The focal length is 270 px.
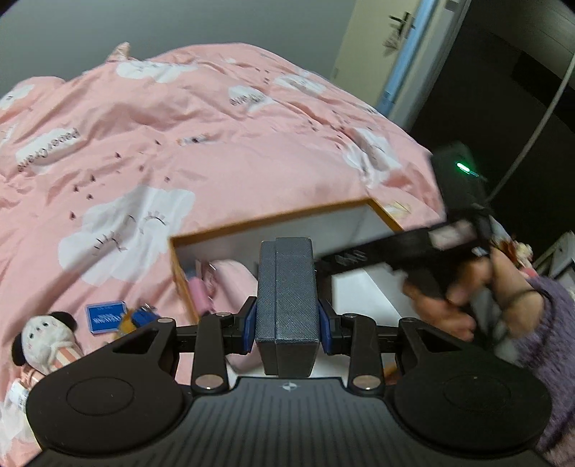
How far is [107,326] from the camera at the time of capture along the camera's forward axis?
285 mm

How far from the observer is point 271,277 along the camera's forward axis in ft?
0.47

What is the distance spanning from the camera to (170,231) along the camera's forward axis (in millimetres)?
399

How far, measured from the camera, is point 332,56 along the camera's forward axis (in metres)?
2.11

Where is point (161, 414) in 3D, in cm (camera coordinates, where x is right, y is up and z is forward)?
(-2.8, -3.8, 4.5)

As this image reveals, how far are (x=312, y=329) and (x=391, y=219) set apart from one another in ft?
1.00

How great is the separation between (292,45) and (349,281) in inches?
88.14

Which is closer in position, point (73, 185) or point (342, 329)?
point (342, 329)

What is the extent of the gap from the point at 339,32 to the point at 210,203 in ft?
8.01

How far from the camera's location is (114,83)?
480mm

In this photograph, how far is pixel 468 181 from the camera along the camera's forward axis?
158mm

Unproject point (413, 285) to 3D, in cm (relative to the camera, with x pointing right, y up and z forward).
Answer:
(10.1, -3.6, 20.0)

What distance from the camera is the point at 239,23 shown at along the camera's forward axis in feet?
4.92

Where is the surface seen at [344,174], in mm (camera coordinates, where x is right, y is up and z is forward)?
(104, 124, 487)

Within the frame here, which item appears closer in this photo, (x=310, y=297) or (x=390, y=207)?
(x=310, y=297)

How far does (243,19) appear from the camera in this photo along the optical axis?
149.0 centimetres

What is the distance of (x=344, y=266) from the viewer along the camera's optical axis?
7.91 inches

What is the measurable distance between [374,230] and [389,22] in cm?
204.9

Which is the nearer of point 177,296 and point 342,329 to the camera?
point 342,329

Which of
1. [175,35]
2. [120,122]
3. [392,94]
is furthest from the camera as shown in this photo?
[392,94]

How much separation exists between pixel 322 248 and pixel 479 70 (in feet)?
6.30

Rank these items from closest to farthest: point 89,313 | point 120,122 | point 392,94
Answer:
point 89,313, point 120,122, point 392,94

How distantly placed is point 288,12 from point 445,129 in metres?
1.55
